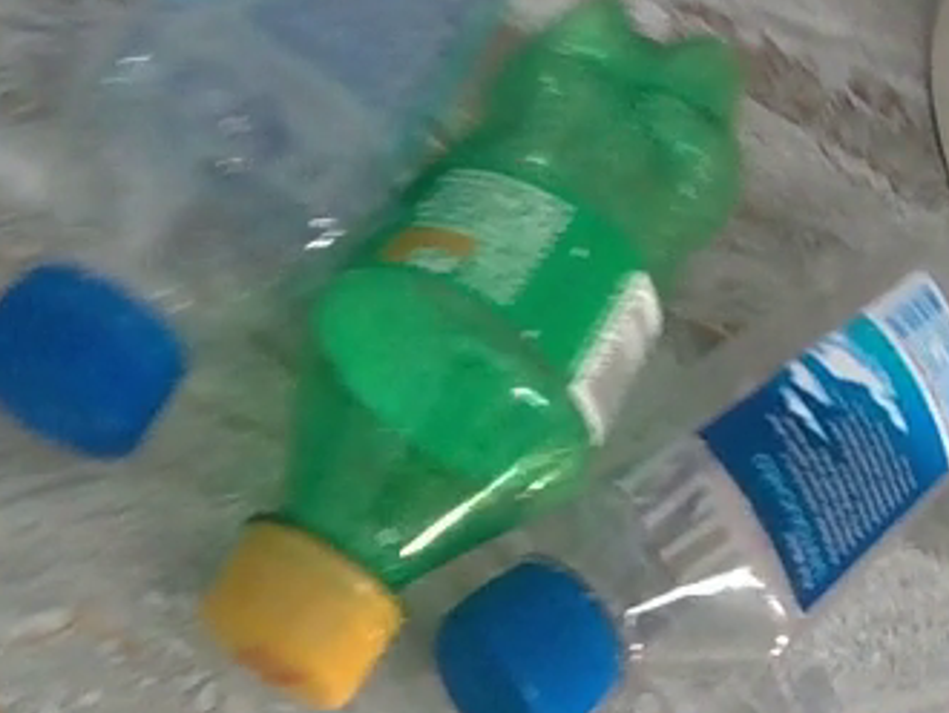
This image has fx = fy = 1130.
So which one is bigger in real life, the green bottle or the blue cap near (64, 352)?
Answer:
The green bottle.
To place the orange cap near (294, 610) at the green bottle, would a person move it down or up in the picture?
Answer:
Up.
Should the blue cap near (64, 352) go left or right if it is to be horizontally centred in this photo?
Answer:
Right.
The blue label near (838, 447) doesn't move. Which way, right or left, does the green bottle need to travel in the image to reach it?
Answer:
Right.
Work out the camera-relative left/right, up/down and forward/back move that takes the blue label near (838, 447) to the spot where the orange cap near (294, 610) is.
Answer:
Left: 3.9 in, down: 0.7 in, back: 2.1 in.
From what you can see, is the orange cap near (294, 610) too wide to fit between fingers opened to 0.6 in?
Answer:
Yes.
